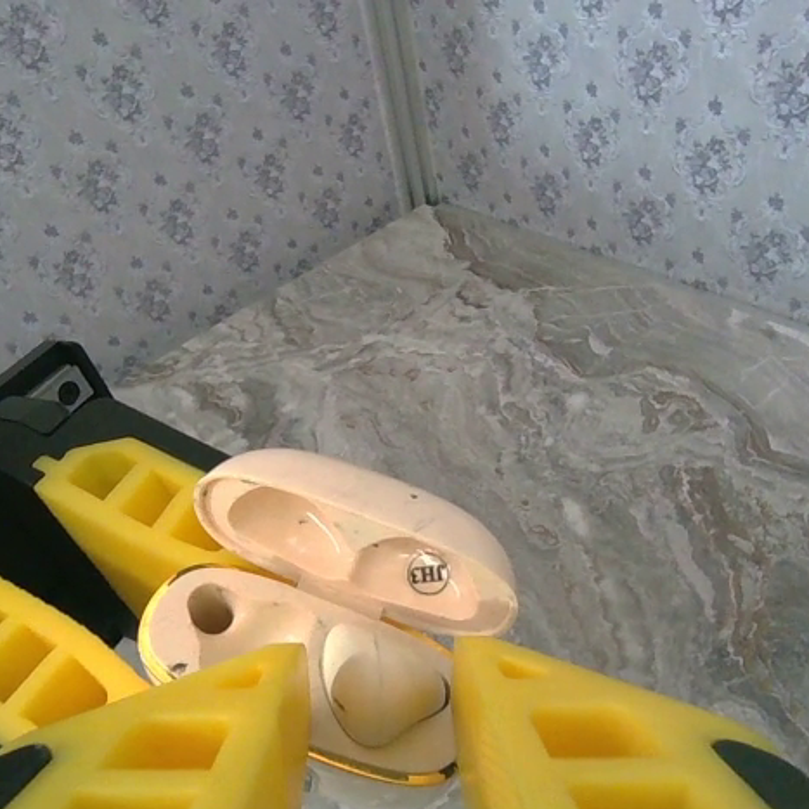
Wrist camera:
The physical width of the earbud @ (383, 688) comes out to 1.4 cm.
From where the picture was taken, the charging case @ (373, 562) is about 10.4 cm away.
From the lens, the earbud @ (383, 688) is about 9.5 cm away.
